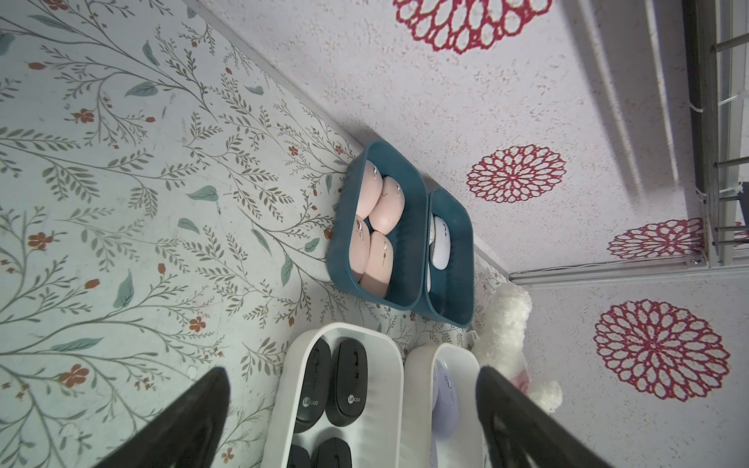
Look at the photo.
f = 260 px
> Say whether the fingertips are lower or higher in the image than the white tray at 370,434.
Higher
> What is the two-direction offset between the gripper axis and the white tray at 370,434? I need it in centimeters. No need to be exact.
Right: 2 cm; down: 31 cm
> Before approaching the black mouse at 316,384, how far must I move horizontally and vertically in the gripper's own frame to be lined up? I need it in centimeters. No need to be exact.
Left: 5 cm; down: 20 cm
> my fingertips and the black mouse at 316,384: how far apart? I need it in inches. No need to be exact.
10 in
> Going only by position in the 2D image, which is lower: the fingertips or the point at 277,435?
The point at 277,435
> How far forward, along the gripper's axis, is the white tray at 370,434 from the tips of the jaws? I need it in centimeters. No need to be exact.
14 cm
